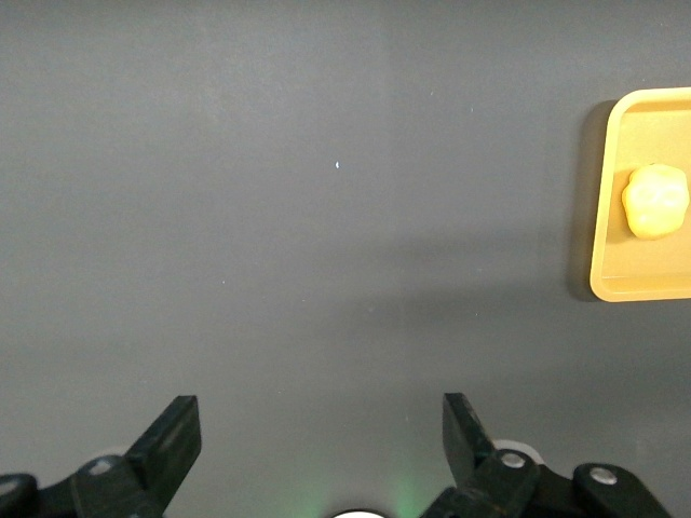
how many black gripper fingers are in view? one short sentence Two black gripper fingers are in view.
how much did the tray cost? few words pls Can't tell from a photo.
Who is nearer to the camera, pixel (x=631, y=484) or pixel (x=288, y=251)? pixel (x=631, y=484)
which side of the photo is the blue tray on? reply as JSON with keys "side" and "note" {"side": "right", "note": "the tray is yellow, not blue"}
